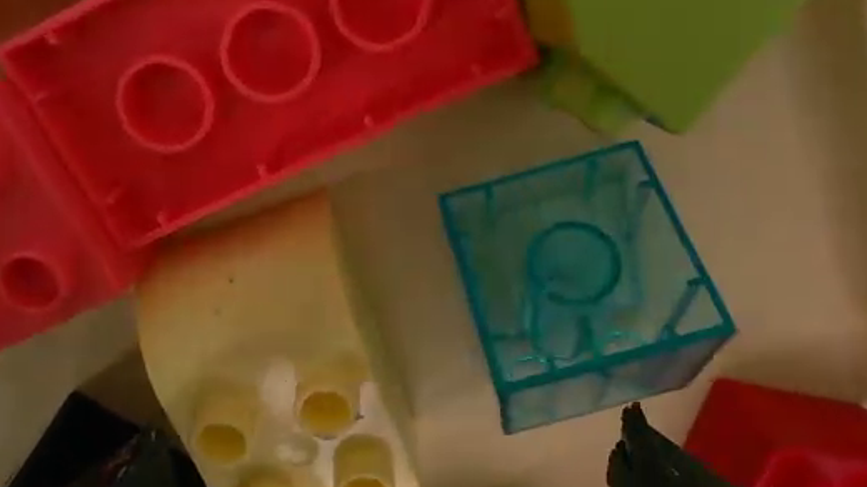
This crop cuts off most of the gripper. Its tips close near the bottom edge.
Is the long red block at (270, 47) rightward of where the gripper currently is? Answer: No
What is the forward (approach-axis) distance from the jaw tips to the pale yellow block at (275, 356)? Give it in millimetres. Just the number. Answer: 9
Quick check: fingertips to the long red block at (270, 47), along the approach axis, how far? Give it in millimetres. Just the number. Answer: 21
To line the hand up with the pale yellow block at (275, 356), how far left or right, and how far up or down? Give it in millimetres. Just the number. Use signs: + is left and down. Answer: (16, -12)
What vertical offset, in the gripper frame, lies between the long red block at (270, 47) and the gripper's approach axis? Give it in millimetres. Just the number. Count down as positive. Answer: -56
